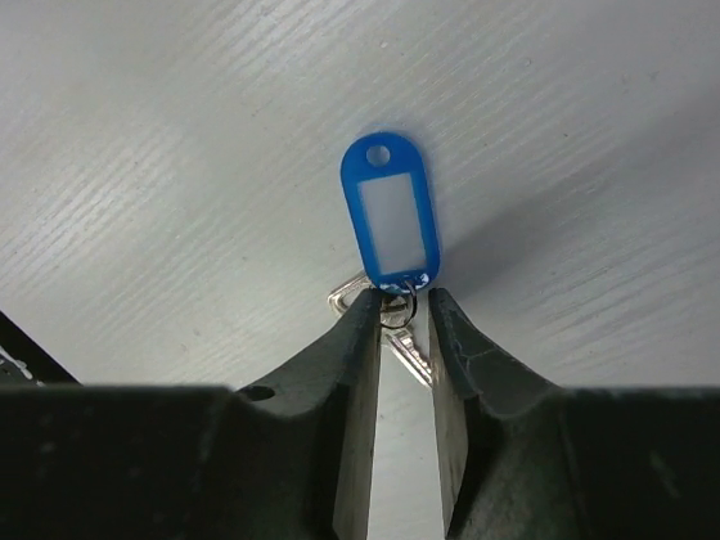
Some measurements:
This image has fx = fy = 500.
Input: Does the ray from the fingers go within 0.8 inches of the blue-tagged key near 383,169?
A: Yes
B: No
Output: B
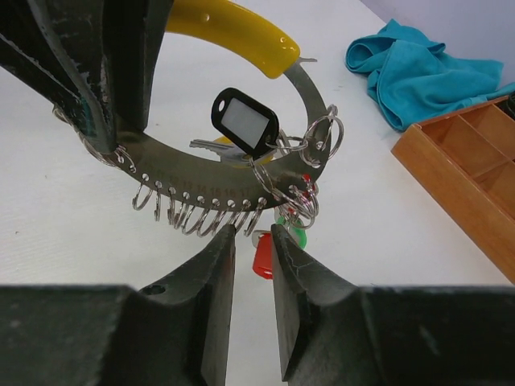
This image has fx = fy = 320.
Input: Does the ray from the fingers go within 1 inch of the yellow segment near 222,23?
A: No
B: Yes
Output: A
